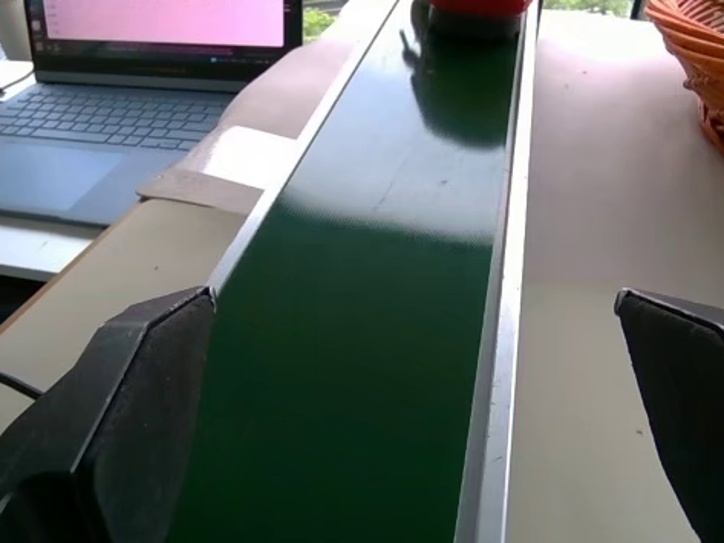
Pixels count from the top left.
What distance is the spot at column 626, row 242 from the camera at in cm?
around 31.2cm

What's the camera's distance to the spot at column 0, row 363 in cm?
around 25.3cm

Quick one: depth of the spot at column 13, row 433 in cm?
around 6.3cm

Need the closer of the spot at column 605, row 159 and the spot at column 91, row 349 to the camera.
the spot at column 91, row 349

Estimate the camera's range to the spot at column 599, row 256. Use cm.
around 30.4cm

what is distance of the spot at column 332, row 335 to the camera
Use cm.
around 15.3cm

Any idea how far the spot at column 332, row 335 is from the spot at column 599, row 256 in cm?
around 19.9cm

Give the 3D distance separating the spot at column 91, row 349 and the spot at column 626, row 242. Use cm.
around 29.4cm

